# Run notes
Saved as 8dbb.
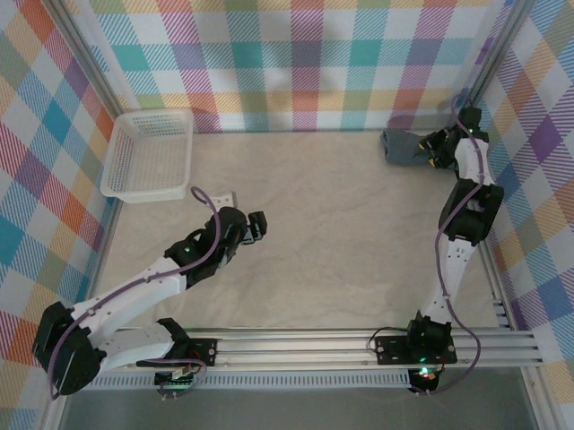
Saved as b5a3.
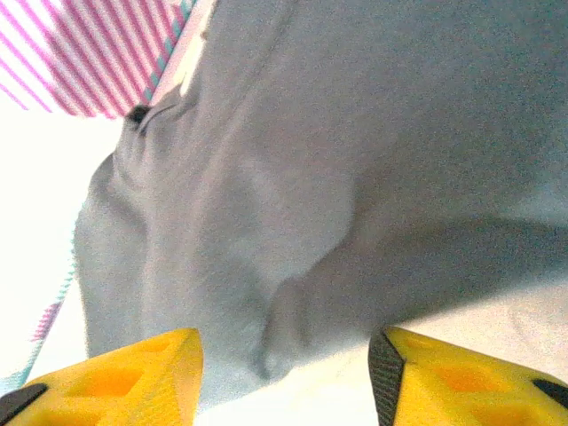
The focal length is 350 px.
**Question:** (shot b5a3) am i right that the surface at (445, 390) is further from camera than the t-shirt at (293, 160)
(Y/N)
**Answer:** N

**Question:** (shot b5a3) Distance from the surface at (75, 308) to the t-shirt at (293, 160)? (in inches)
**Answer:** 11.6 inches

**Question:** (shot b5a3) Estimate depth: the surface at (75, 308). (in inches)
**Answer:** 13.0 inches

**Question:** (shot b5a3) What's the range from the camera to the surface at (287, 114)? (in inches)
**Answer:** 5.9 inches

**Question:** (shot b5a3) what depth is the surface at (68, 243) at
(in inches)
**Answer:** 12.6 inches

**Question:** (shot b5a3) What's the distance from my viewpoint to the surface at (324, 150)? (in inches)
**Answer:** 5.6 inches

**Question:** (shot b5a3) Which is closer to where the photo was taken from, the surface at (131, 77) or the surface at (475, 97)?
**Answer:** the surface at (475, 97)

